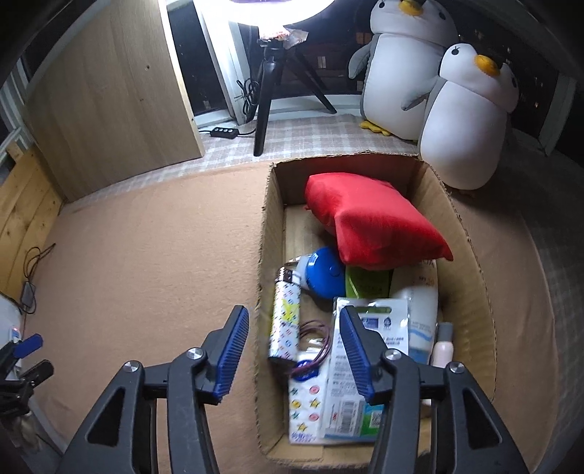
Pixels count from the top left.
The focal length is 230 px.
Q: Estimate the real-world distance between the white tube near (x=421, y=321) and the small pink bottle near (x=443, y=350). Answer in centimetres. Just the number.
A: 3.7
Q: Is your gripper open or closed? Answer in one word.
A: Open
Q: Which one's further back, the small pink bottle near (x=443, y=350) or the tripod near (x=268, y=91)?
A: tripod
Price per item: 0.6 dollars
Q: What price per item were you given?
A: The price per item is 0.6 dollars.
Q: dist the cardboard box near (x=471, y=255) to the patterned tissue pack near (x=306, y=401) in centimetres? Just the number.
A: 17.0
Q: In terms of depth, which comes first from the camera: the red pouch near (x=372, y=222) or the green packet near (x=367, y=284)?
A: red pouch
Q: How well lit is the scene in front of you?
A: The scene is well lit, with a bright white light at the top of the view.
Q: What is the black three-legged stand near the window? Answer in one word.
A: Tripod
